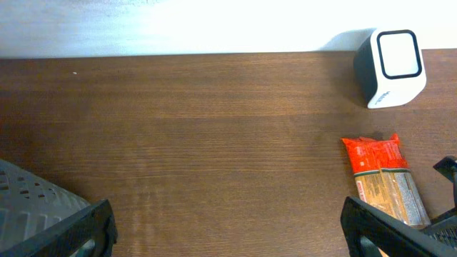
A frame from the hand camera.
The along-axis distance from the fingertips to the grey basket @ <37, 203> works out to 9 centimeters.
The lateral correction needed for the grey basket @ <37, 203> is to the left.
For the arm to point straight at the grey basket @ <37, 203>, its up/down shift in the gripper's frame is 9 centimeters down.
